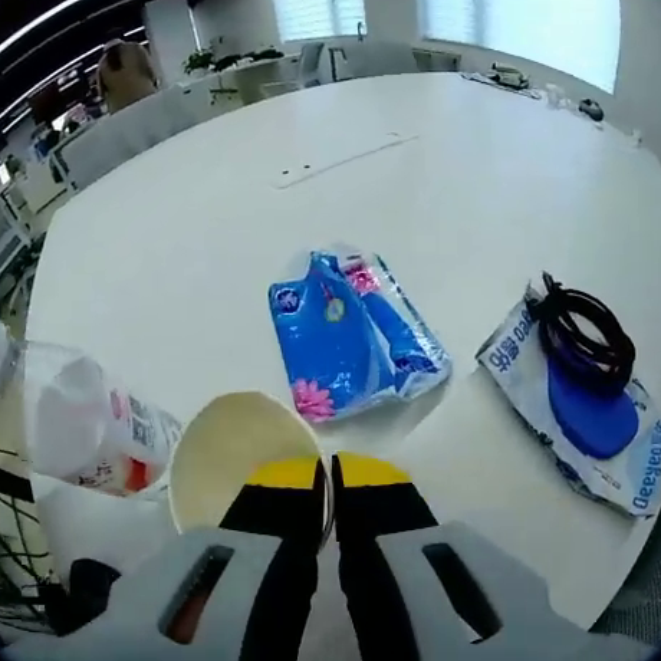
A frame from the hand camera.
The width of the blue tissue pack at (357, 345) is 108 millimetres.
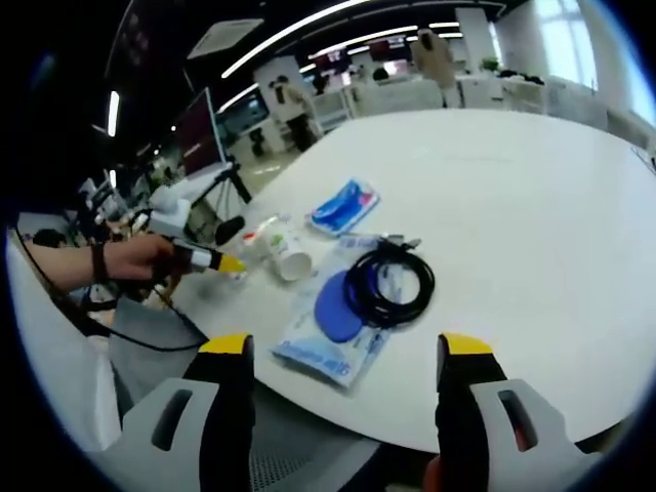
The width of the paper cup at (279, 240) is 51 millimetres.
